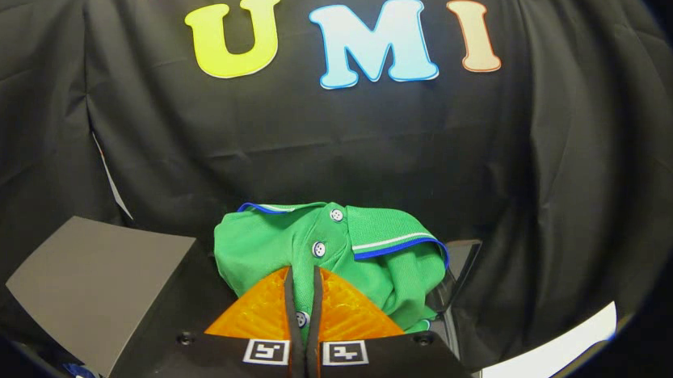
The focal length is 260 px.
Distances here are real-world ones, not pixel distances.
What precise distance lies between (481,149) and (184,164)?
107.0cm

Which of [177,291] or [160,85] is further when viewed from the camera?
[160,85]

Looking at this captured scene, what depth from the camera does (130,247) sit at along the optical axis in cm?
29.0

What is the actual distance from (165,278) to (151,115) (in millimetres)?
732

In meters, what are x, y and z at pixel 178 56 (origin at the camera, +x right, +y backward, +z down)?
(-0.507, -0.618, -0.483)

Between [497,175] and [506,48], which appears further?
[497,175]

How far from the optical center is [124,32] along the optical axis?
0.499 m

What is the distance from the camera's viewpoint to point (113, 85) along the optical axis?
0.578 meters

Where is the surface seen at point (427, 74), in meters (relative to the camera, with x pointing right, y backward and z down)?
(0.294, -0.696, -0.393)

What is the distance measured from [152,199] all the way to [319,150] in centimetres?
67.2

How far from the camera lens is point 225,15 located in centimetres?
58.5

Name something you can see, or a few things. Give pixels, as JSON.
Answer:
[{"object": "grey lid", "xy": [98, 283]}, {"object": "green shirt", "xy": [345, 258]}]

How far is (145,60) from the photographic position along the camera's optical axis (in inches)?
23.10

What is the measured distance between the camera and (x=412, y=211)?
0.919 meters

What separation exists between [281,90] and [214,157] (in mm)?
343

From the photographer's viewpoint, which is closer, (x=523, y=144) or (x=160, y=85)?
(x=160, y=85)

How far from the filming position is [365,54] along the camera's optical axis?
2.181ft

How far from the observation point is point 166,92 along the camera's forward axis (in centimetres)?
66.6
